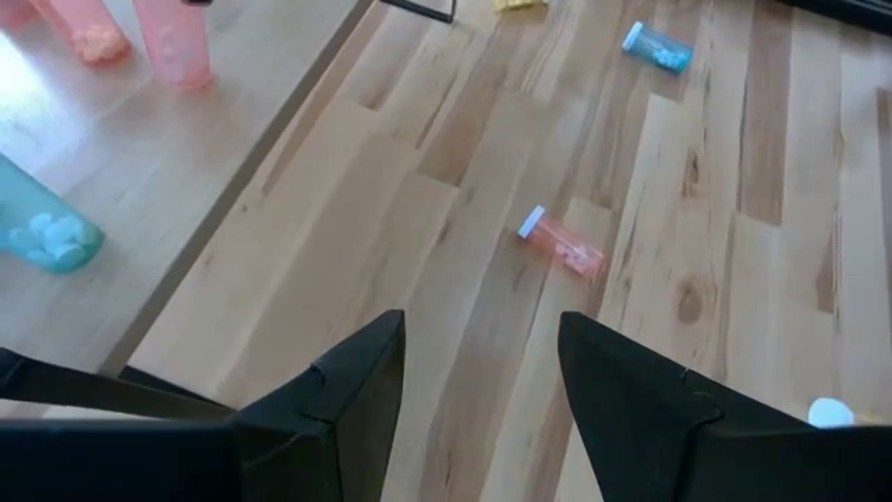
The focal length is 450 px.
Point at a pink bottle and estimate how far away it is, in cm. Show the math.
Position in the image: (544, 229)
Endpoints: (527, 219), (600, 266)
Span in pixels = √((600 − 527)² + (266 − 219)²) = 87 px
True span ≈ 6.5 cm
Distance = focal length × true span / span in pixels = 450 × 6.5 / 87 = 33.6 cm
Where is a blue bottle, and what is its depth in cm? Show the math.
Position in the image: (648, 43)
Endpoints: (629, 34), (687, 64)
Span in pixels = √((687 − 629)² + (64 − 34)²) = 65 px
True span ≈ 6.3 cm
Distance = focal length × true span / span in pixels = 450 × 6.3 / 65 = 43.6 cm
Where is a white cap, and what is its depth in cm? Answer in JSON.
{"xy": [834, 410], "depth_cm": 29.9}
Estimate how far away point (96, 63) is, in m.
0.202
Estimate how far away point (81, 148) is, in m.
0.184
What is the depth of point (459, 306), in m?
0.320
